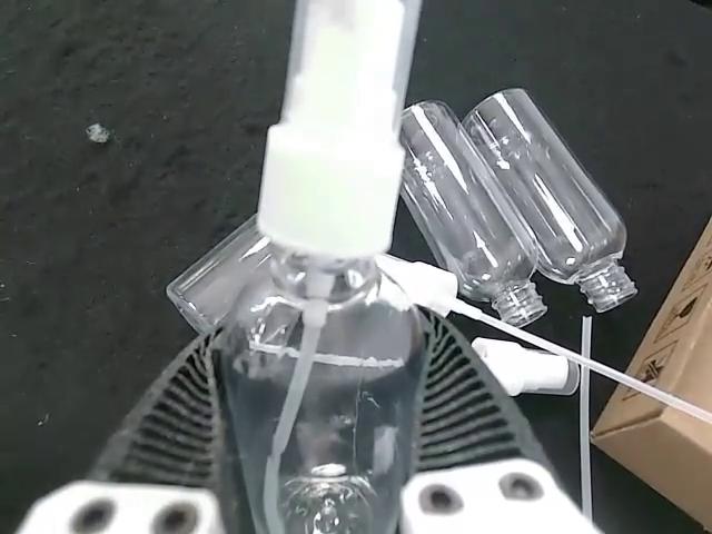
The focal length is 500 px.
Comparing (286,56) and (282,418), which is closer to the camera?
(282,418)

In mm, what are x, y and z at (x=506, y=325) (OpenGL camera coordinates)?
(67, -27, -216)

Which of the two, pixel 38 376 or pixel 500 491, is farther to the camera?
pixel 38 376

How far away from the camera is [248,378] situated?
10.4 centimetres

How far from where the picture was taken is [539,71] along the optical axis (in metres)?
0.31

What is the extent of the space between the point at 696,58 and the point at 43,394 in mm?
411

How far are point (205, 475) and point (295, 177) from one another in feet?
0.17

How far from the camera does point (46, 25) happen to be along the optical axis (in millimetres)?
320

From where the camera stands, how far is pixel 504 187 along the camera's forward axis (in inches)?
9.16

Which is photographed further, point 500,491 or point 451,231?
point 451,231

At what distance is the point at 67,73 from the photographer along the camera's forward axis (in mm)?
300

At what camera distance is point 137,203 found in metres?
0.26

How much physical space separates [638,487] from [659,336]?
6.3cm

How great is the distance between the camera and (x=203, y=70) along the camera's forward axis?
0.30 metres

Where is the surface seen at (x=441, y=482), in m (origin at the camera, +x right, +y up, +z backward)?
(0.013, -0.033, -0.075)

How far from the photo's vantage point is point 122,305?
230 millimetres

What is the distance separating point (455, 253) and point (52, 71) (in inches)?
10.22
